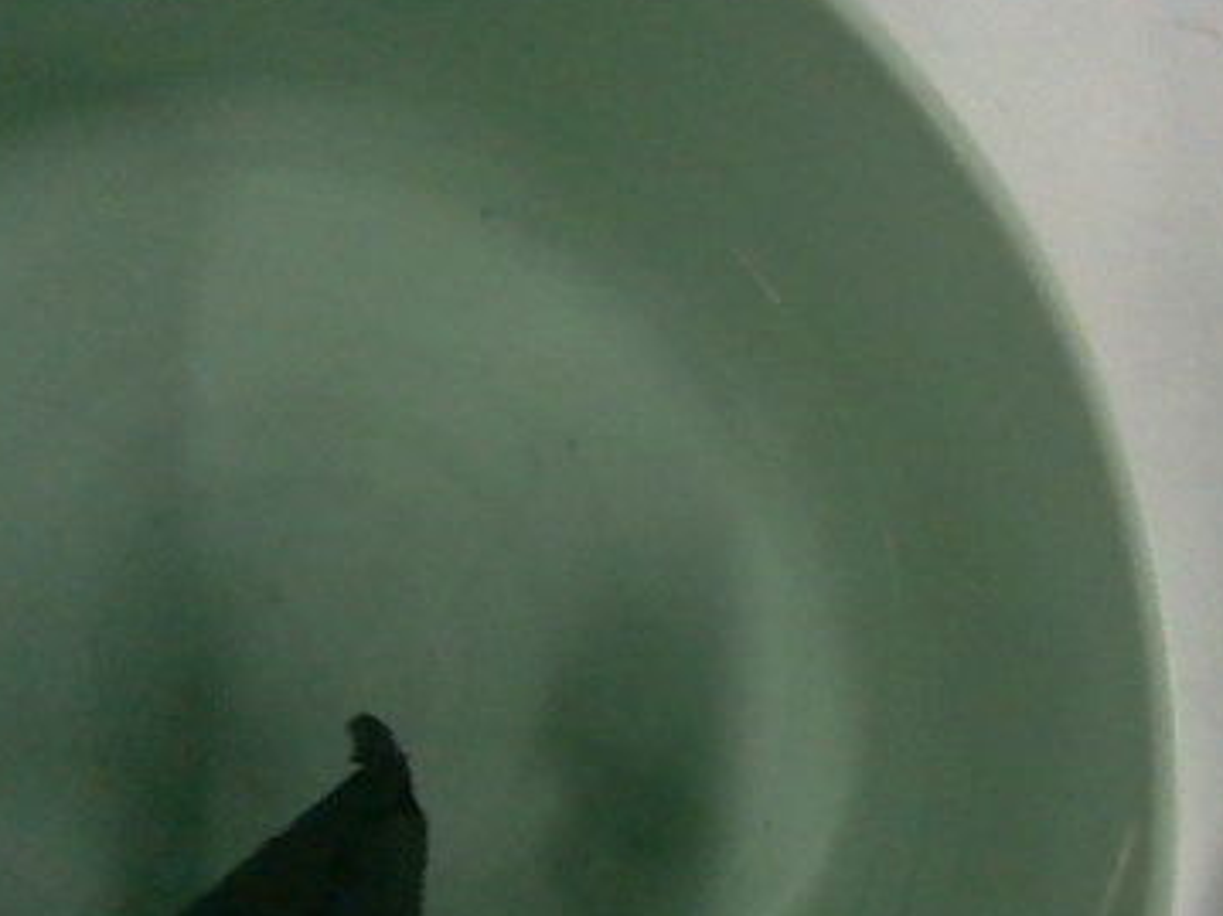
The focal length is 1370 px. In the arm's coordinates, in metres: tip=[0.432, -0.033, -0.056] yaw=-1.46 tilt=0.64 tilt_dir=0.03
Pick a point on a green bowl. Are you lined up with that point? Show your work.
Green bowl: pixel (376, 505)
Where the gripper would land, going straight down: (921, 790)
Gap right in the picture ≈ -0.046 m
Gap up in the picture ≈ 0.022 m
Picture right, in the arm's axes = (cos(yaw), sin(yaw)) = (cos(-1.46), sin(-1.46)) = (0.111, -0.994)
Picture up, in the arm's axes = (-sin(yaw), cos(yaw)) = (0.994, 0.111)
Move = gap right × picture right + gap up × picture up = -0.046 × (0.111, -0.994) + 0.022 × (0.994, 0.111) = (0.017, 0.048) m
Target = tip + move = (0.432, -0.033) + (0.017, 0.048) = (0.449, 0.015) m
Length of the move = √(0.017² + 0.048²) = 0.051 m
Lined up (within 0.02 m)? 0.051 ≥ 0.02, so no
